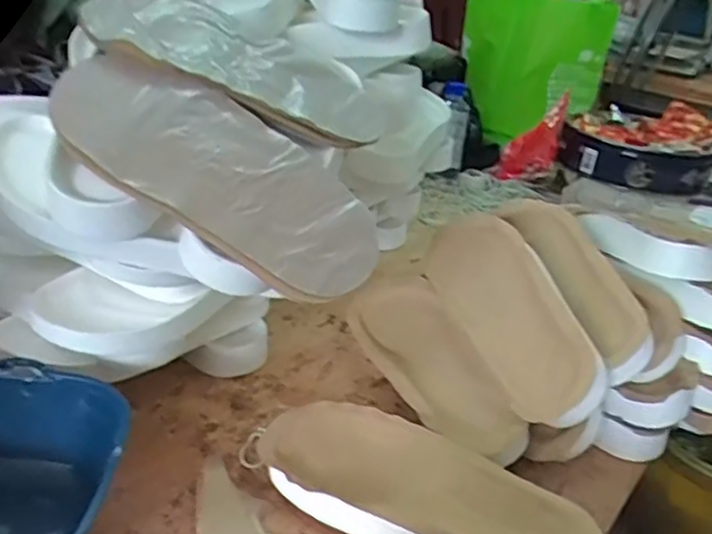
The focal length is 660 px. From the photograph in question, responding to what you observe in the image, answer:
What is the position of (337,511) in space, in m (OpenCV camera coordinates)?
(-0.013, 0.169, 0.459)

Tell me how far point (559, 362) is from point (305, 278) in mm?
236

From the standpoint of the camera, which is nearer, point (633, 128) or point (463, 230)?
point (463, 230)

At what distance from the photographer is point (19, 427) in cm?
47.9

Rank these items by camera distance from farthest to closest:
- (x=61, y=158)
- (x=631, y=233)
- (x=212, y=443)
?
(x=631, y=233), (x=212, y=443), (x=61, y=158)

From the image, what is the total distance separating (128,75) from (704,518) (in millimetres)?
1350

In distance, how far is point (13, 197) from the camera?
1.478ft

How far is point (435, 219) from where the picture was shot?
3.345ft

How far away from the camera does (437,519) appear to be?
1.432 feet

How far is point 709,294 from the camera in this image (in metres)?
0.563

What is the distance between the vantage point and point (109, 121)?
44.9 centimetres

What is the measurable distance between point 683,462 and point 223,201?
119.8 centimetres

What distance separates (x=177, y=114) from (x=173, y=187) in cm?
7.5

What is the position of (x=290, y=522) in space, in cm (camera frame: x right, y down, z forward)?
(-4.7, 18.4, 47.6)

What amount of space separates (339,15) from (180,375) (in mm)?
384

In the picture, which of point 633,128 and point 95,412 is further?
point 633,128

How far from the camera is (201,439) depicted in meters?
0.541

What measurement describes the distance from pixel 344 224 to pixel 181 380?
0.255 meters

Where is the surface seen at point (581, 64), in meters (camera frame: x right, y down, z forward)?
(0.406, -0.366, 1.193)

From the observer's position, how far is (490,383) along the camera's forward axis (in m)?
0.571

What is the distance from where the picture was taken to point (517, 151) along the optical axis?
1155 millimetres

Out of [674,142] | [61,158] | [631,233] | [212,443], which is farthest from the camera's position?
[674,142]

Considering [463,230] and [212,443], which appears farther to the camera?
[463,230]
